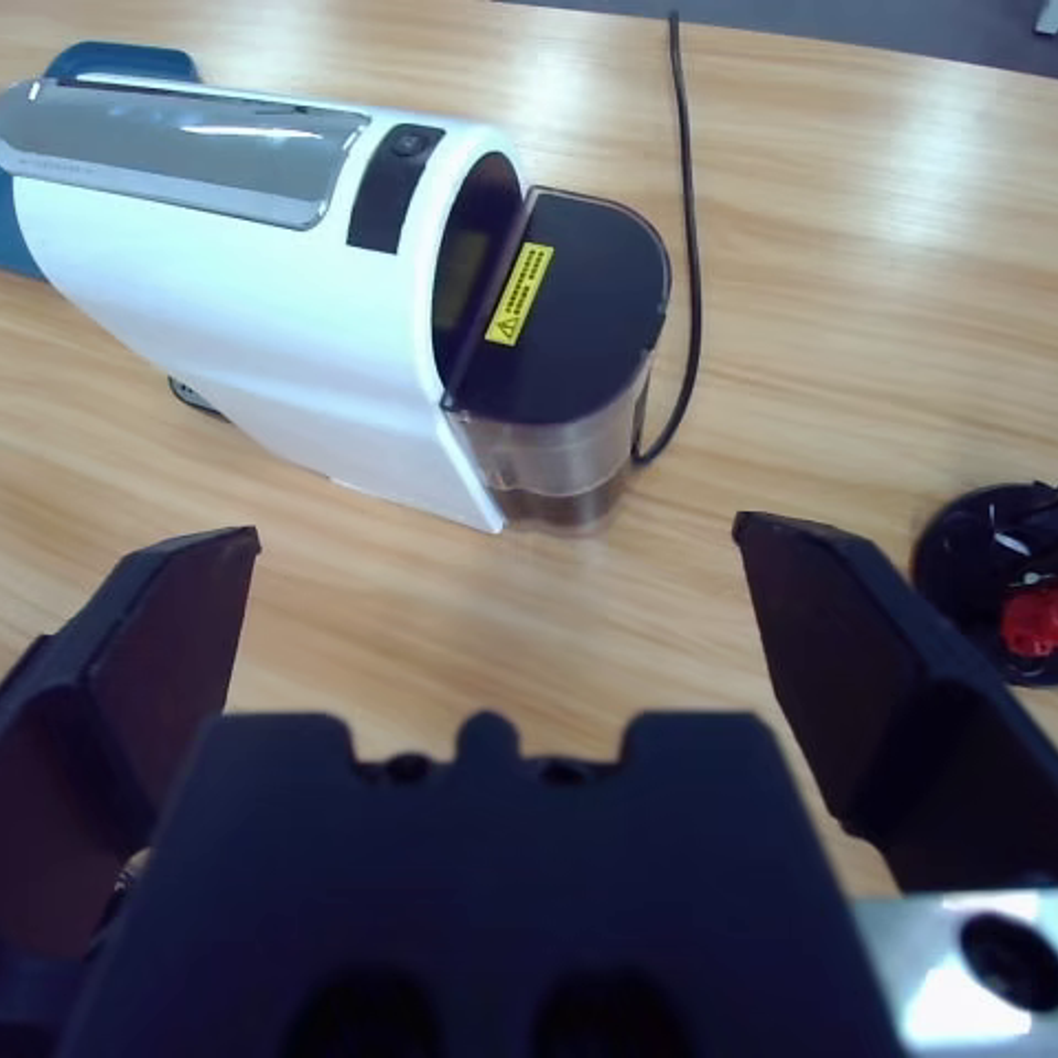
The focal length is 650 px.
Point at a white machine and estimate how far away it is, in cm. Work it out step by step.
Position in the image: (186, 219)
Opposite edges: (11, 173), (646, 380)
Size in the image = √((646 - 11)² + (380 - 173)²) = 668 px
Actual size ≈ 26.5 cm
Distance from the camera = focal length × actual size / size in the image = 650 × 26.5 / 668 = 25.8 cm
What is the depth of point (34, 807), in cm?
6.9
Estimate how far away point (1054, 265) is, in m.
0.391
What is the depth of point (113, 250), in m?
0.255
